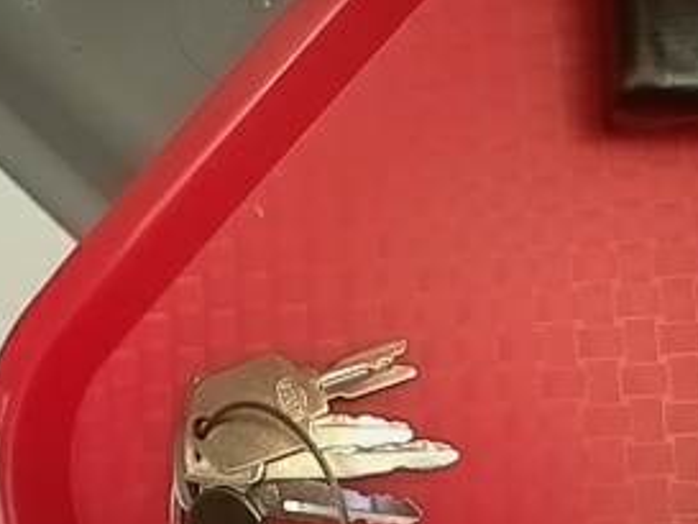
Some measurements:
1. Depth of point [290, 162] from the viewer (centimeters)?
About 20.2 cm.
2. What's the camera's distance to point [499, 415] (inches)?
About 7.4 in.
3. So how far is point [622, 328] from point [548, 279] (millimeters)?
About 19 mm.
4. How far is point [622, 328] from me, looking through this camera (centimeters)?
About 18.9 cm.
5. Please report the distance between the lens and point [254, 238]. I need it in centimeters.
About 19.9 cm.
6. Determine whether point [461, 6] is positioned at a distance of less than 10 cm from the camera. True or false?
False.
